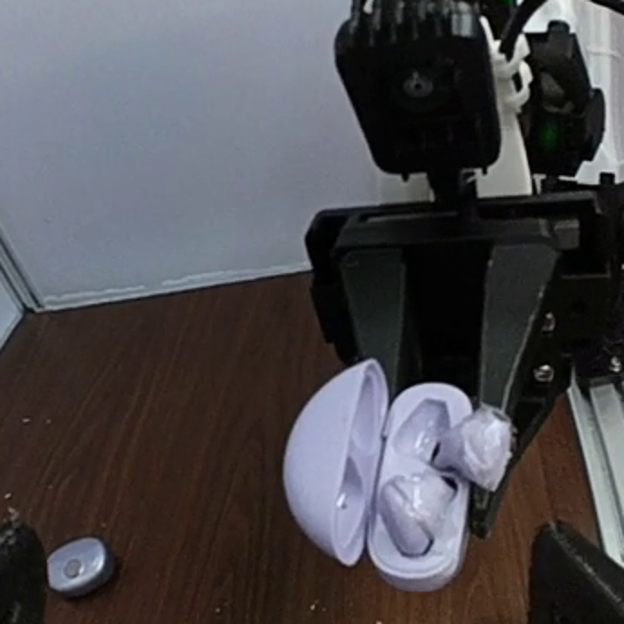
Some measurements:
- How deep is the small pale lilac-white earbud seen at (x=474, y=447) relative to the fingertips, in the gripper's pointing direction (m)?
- 0.027 m
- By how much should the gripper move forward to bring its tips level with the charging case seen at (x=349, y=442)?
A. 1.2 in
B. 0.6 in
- A. 1.2 in
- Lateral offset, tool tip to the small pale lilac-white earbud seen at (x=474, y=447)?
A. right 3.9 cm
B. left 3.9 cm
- A. right 3.9 cm
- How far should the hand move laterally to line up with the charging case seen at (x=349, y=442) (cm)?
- Right 1.3 cm
